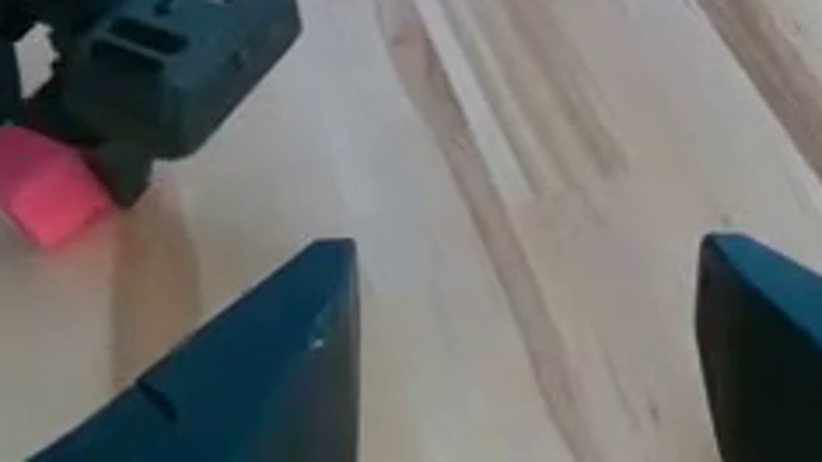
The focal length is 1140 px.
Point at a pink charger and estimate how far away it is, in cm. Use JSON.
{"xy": [36, 173], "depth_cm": 34.8}
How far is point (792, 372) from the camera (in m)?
0.08
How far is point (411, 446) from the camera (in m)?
0.30
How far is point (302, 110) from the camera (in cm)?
38.6
